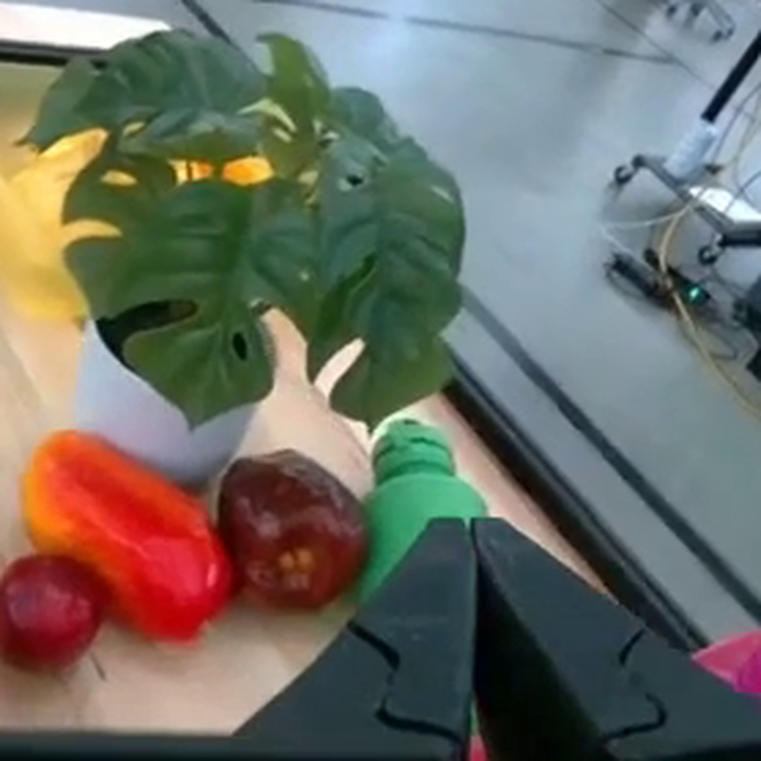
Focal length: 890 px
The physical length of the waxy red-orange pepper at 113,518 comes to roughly 10.9cm.
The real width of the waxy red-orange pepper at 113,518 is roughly 5.0cm.
